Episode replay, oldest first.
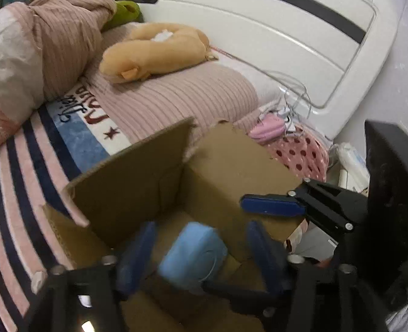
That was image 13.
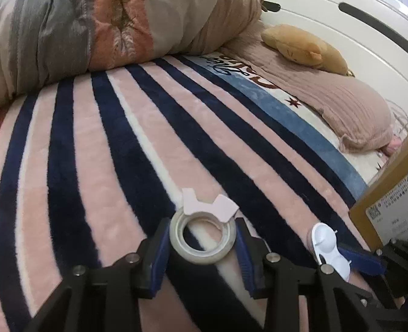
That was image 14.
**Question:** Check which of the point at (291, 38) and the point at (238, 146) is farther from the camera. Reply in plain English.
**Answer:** The point at (291, 38) sits farther back.

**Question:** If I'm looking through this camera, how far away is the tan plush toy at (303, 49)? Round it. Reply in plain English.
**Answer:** About 30cm from the camera.

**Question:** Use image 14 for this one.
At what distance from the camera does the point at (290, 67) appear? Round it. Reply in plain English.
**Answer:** Looks like 36cm.

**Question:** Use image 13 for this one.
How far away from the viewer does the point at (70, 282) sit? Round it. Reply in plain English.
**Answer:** About 5cm.

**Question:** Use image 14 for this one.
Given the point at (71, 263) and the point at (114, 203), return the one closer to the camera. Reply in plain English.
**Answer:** the point at (71, 263)

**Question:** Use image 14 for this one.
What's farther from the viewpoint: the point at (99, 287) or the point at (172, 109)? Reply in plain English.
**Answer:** Looks like the point at (172, 109).

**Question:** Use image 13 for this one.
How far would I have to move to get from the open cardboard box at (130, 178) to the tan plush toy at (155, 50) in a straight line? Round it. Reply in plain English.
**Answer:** Roughly 34cm.

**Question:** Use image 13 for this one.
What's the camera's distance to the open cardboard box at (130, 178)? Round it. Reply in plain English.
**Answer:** That's 16cm.

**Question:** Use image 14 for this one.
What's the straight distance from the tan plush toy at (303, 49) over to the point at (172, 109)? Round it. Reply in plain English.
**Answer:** They're about 32cm apart.

